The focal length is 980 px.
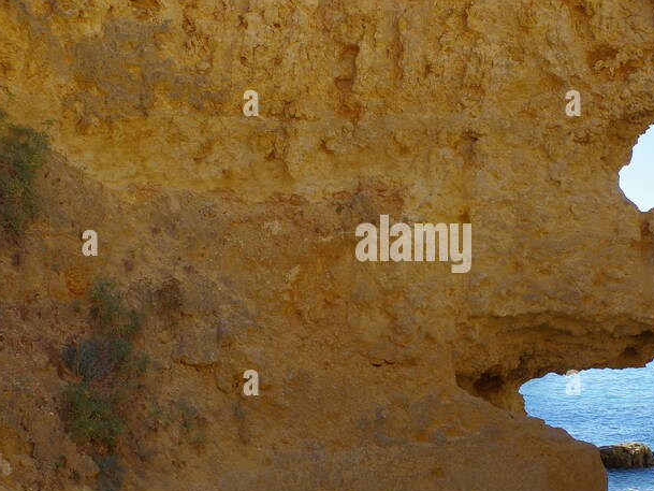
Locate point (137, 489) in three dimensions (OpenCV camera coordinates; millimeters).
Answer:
(-1286, 1672, 6772)

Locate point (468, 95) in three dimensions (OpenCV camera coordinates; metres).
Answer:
(1.23, -1.30, 8.49)

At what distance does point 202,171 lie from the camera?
27.5 feet

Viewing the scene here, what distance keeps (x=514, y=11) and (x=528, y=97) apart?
0.76 meters

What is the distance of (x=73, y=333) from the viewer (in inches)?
286

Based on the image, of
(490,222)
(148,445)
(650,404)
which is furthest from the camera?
(650,404)

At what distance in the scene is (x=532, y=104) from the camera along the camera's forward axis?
8.49 meters

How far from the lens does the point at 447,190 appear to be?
27.7ft

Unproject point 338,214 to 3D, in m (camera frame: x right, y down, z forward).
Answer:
(0.11, -0.26, 8.30)

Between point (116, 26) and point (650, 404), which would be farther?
point (650, 404)

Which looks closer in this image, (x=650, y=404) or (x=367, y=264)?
(x=367, y=264)

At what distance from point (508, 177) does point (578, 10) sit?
161 centimetres

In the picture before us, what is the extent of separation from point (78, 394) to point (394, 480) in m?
2.54

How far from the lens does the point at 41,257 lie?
295 inches

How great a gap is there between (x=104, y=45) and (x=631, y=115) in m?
4.48

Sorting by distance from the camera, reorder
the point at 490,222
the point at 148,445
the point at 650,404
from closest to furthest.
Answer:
the point at 148,445 → the point at 490,222 → the point at 650,404

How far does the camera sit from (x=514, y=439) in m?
8.06

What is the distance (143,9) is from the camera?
28.1 ft

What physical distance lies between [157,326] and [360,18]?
3.19 meters

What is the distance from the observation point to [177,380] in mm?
7485

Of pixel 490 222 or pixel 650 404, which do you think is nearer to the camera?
pixel 490 222

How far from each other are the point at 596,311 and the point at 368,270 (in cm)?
200

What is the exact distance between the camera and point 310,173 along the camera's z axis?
8.45 meters
